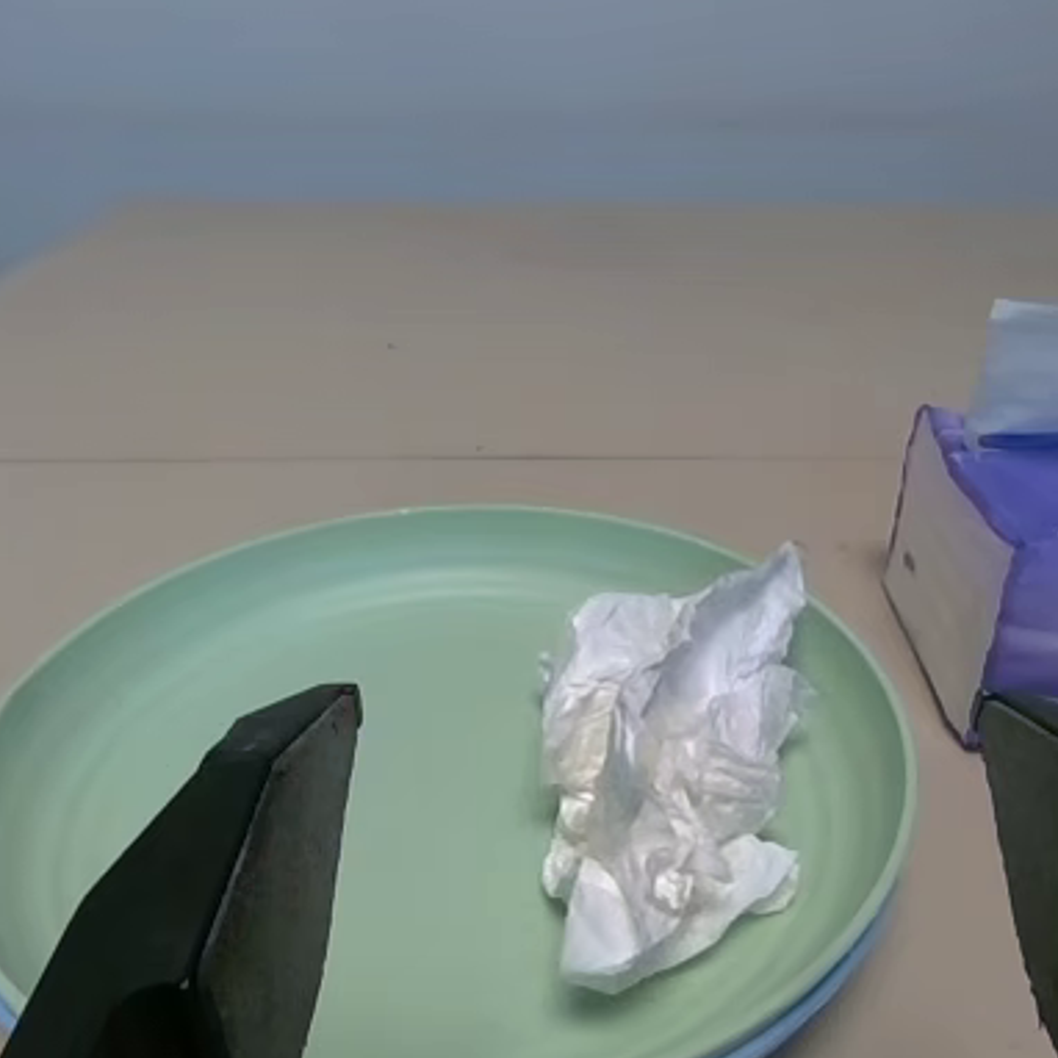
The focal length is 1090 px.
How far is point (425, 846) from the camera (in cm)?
22.1
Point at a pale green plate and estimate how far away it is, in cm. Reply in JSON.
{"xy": [433, 607], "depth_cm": 29.3}
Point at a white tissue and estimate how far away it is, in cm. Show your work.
Pixel: (671, 696)
Edges: (547, 768), (776, 768)
Size in the image = 776 - 547 = 229 px
True size ≈ 4.3 cm
Distance = focal length · true size / size in the image = 1090 · 4.3 / 229 = 20.5 cm
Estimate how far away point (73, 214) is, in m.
1.265
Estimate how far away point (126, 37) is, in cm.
115.4
